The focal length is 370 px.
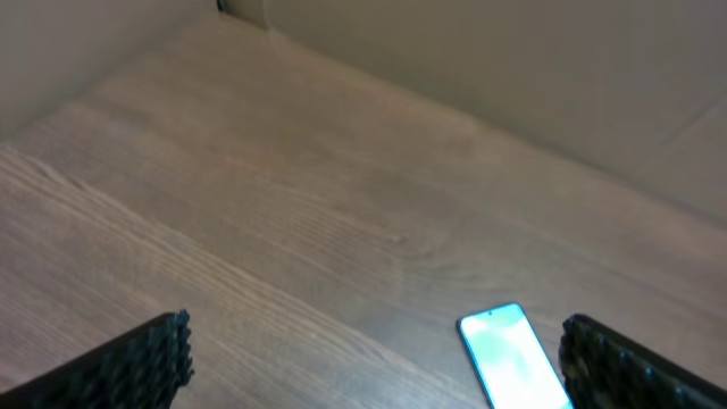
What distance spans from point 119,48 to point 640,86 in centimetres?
70.9

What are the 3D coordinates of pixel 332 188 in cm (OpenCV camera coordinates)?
(-4.0, -2.1, 46.0)

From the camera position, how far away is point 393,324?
1.223 feet

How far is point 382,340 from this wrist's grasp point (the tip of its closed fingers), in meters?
0.286

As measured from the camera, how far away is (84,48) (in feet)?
1.634

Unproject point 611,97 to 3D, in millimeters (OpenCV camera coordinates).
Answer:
(314, -137, 464)

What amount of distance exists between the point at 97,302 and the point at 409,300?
1.001 ft

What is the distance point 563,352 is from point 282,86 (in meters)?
0.539

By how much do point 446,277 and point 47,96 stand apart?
56.3 centimetres

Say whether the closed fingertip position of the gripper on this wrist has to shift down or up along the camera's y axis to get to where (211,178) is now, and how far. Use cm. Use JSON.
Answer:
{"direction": "up", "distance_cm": 6.5}

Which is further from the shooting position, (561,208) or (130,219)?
(561,208)

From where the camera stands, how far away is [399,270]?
0.408 metres

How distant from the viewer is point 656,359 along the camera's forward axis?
6.9cm

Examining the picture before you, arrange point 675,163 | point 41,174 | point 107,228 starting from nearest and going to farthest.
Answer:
point 107,228
point 41,174
point 675,163

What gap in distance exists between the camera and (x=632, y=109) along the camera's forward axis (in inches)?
18.21

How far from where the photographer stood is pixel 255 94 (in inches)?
21.22

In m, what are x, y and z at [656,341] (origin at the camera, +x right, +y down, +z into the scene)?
(0.319, 0.149, 0.399)

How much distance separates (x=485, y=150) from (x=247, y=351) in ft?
1.331

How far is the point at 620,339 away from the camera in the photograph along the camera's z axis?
7.8 centimetres

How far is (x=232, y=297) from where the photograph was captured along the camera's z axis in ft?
1.204

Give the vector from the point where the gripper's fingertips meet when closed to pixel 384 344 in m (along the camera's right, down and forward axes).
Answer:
(0.020, 0.103, 0.265)

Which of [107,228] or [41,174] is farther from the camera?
[41,174]

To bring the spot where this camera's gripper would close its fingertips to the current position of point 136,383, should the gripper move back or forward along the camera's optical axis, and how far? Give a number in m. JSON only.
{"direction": "back", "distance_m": 0.021}

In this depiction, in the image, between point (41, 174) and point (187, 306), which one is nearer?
point (187, 306)

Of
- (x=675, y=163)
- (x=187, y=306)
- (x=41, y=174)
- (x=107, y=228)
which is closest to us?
(x=187, y=306)

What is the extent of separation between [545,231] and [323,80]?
15.37 inches

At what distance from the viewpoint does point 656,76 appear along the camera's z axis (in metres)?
0.425
